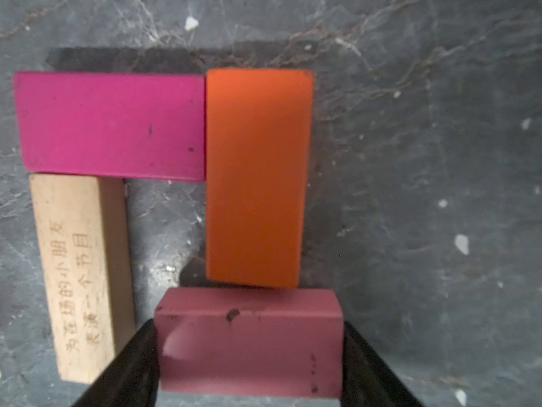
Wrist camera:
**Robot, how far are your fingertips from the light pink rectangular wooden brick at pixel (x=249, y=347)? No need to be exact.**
12 mm.

